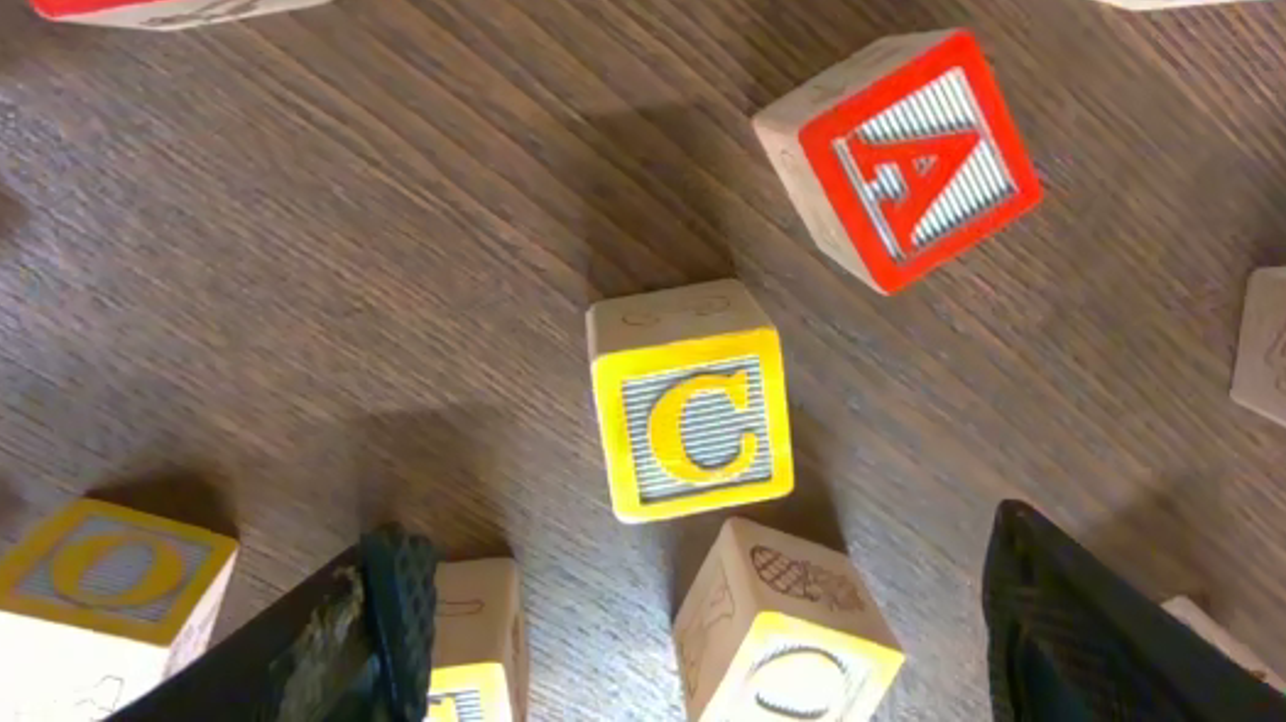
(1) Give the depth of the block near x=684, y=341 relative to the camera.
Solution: around 12.2 centimeters
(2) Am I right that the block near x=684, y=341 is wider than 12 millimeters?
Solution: yes
